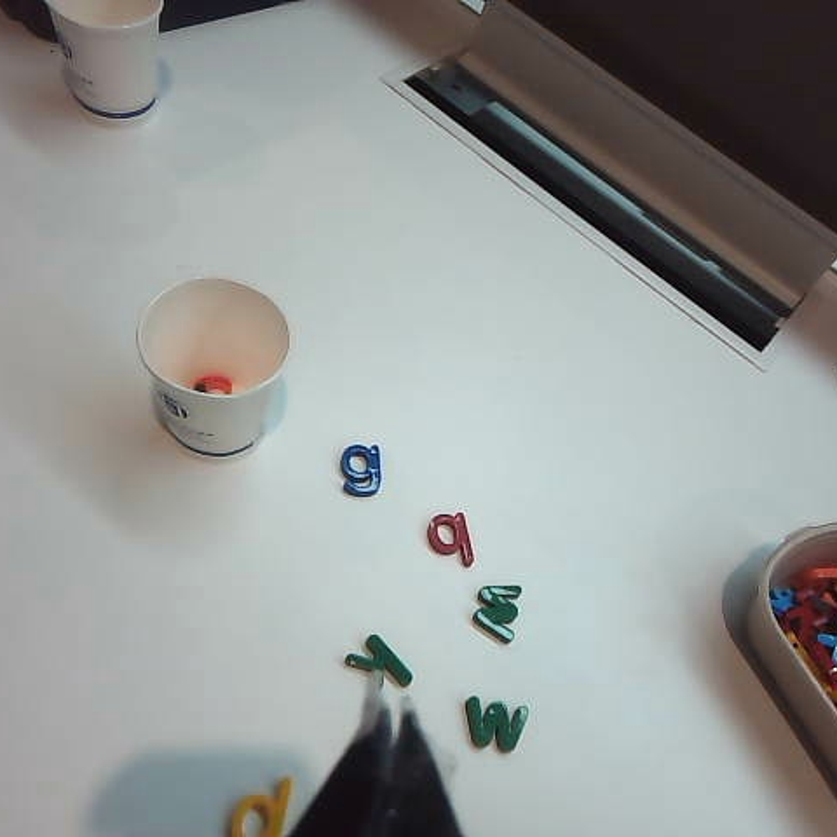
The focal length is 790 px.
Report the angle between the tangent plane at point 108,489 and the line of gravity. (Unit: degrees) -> 90
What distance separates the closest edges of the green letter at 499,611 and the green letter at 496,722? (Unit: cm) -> 3.3
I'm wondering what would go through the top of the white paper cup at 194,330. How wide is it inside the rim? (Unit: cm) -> 6.7
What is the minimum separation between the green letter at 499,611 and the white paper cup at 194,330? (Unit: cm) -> 14.1
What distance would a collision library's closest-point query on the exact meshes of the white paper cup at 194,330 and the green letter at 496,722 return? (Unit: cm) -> 17.1
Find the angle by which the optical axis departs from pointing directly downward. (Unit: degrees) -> 34
